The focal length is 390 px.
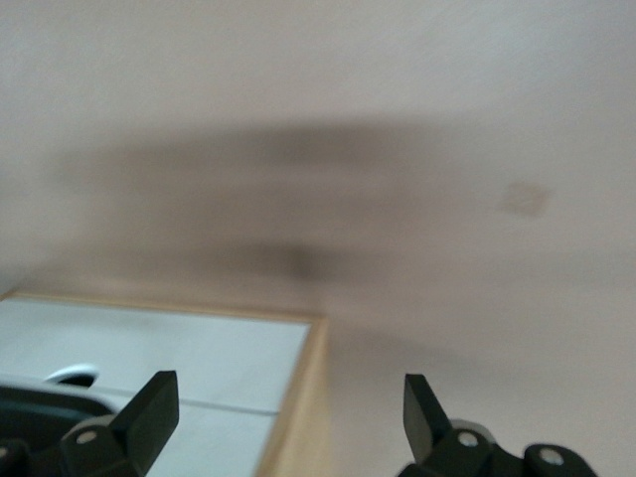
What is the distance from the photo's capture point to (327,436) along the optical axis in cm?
39.6

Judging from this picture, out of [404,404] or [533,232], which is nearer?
[404,404]

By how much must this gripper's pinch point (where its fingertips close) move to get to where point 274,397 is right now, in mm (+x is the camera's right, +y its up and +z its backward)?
(-20, -47, -95)

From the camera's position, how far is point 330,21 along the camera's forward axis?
0.253 meters

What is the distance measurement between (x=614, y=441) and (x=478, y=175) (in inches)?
10.95

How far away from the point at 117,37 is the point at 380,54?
19.3 centimetres

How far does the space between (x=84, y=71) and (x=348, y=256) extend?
0.253 meters

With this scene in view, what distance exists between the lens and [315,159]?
0.291 metres

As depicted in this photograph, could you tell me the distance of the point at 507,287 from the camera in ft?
0.991

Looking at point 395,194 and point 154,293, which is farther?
point 154,293

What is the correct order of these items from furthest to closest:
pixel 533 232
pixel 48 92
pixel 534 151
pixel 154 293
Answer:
pixel 154 293, pixel 48 92, pixel 533 232, pixel 534 151

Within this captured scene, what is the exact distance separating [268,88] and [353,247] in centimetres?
13.7

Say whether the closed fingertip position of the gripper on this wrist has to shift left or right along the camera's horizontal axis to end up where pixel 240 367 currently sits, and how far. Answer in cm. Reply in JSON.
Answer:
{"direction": "left", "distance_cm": 4.9}

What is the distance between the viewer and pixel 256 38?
0.869ft

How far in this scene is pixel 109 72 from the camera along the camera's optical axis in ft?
0.961

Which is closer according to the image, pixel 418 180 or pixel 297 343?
pixel 418 180

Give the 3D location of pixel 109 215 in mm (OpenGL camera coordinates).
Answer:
(-190, 22, -344)

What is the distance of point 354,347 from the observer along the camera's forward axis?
0.351 meters

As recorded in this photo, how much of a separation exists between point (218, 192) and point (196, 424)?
173mm

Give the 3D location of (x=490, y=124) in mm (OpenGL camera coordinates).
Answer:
(115, 78, -259)

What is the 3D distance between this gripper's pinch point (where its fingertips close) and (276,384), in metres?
0.116

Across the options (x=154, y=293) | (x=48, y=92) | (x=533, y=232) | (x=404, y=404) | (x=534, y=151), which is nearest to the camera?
(x=404, y=404)

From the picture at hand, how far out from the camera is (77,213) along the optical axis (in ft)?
1.148

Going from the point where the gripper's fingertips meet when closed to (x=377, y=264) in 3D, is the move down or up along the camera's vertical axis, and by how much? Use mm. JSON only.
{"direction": "up", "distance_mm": 39}

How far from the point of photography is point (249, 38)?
0.266 m

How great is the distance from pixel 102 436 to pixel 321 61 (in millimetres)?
245

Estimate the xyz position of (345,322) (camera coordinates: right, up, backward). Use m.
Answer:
(0.022, -0.073, -0.342)
